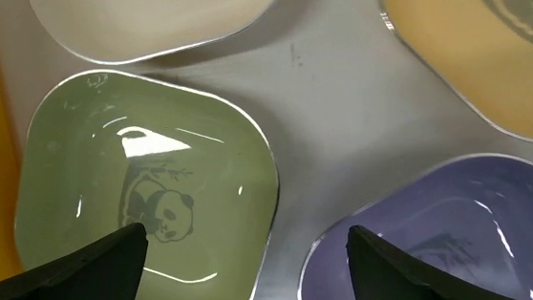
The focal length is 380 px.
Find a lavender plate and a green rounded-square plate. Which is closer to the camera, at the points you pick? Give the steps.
Lavender plate: pixel (477, 218), depth ≈ 21.1 cm
Green rounded-square plate: pixel (124, 148), depth ≈ 23.2 cm
Comparison: 21.1 < 23.2
Closer to the camera: lavender plate
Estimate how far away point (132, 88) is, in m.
0.214
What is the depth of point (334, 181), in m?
0.219
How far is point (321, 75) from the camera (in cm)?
21.1
